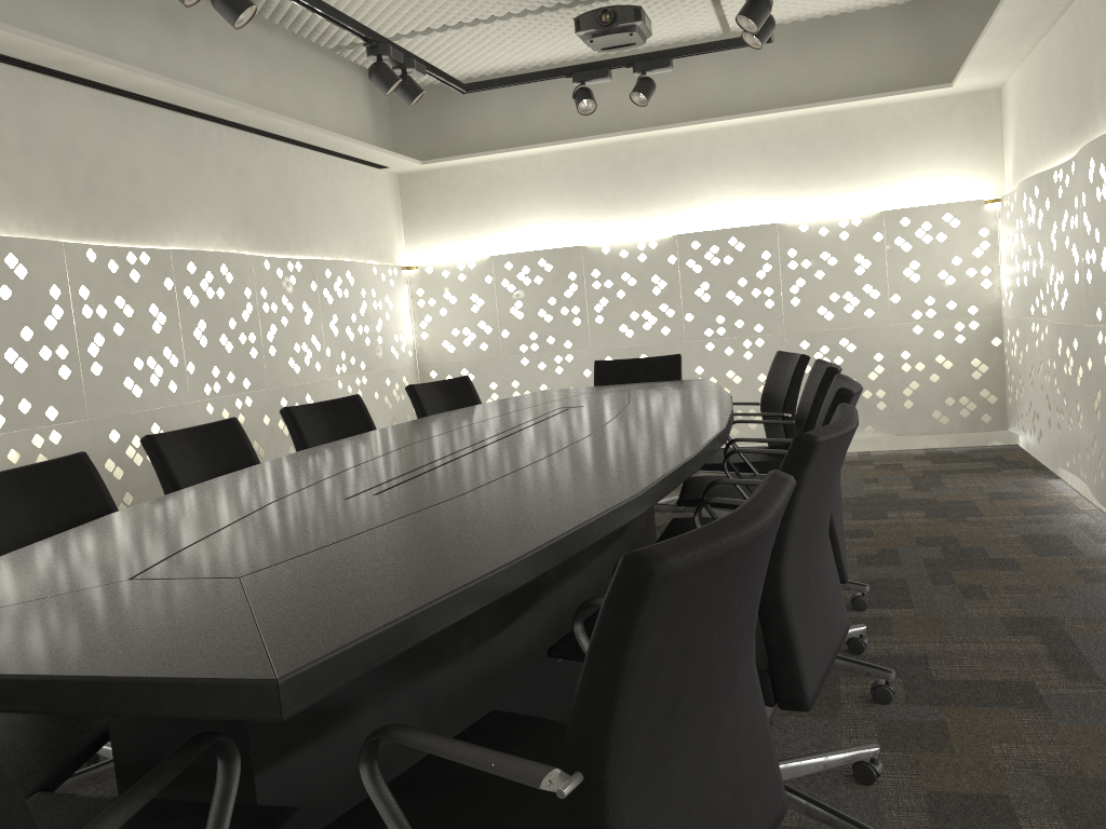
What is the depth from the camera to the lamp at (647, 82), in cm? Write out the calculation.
Edge pixels: (670, 58), (635, 105)
Actual span across the line of sight: about 26.1 cm
Apparent span = sqrt((670 - 635)^2 + (105 - 58)^2) = 59 px
Focal length: about 960 px
Distance from the camera = focal length * actual span / apparent span = 960 * 26.1 / 59 = 424.7 cm
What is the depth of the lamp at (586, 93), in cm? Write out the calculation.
Edge pixels: (589, 70), (589, 115)
Actual span across the line of sight: about 20.5 cm
Apparent span = 115 - 70 = 45 px
Distance from the camera = focal length * actual span / apparent span = 960 * 20.5 / 45 = 437.3 cm
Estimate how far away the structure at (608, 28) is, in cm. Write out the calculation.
Edge pixels: (574, 32), (651, 22)
Actual span across the line of sight: about 37.0 cm
Apparent span = sqrt((651 - 574)^2 + (32 - 22)^2) = 78 px
Distance from the camera = focal length * actual span / apparent span = 960 * 37.0 / 78 = 455.4 cm
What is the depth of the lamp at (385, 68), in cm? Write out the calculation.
Edge pixels: (386, 43), (386, 95)
Actual span across the line of sight: about 20.4 cm
Apparent span = 95 - 43 = 52 px
Distance from the camera = focal length * actual span / apparent span = 960 * 20.4 / 52 = 376.6 cm
